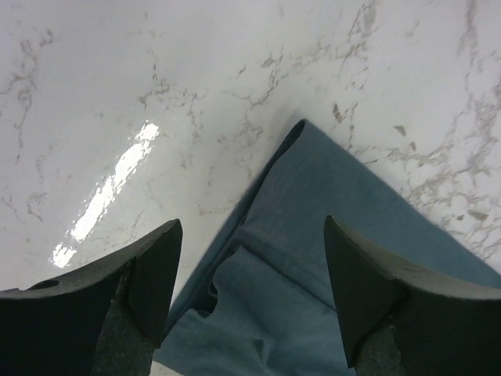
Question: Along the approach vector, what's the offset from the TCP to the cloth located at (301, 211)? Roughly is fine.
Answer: 0.07 m or so.

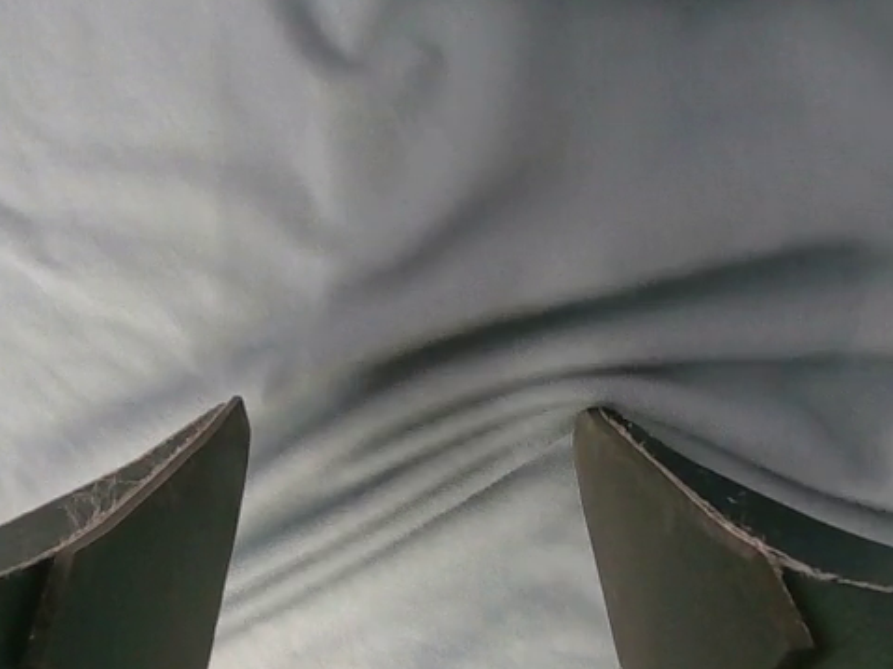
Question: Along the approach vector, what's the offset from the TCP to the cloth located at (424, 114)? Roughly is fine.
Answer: 0.04 m or so.

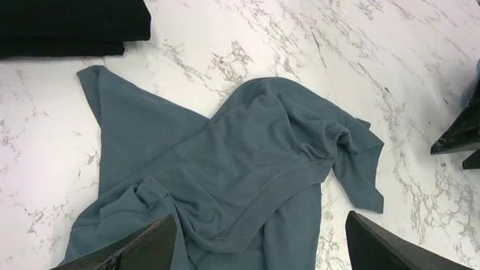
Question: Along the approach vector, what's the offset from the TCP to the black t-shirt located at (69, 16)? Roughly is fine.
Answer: 0.32 m or so.

